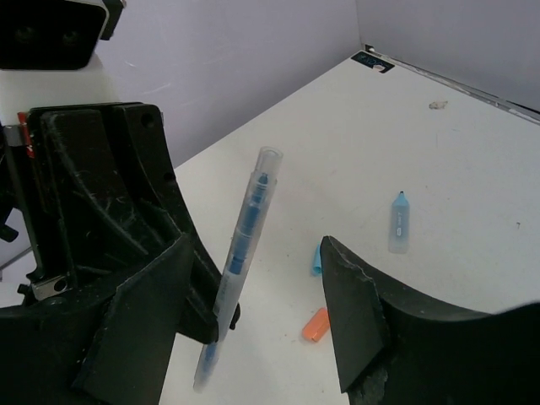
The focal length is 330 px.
How far back from the lens is the point at (471, 366) (centimeters)?
Answer:
~4.8 centimeters
Which is nearest the camera out of the point at (207, 137) and the point at (370, 270)?
Answer:
the point at (370, 270)
How far is it from the point at (471, 366) over to the point at (370, 270) (centimeters)?
Answer:
~5.6 centimeters
Between the point at (207, 137) and the point at (18, 170), how far is it (centimeters)?
Answer:
~62.3 centimeters
What's the depth of the point at (18, 170) in this frame (centimeters)?
Answer:
~15.1 centimeters
Range to the point at (416, 139) (centimeters)?
Answer:
~56.0 centimeters
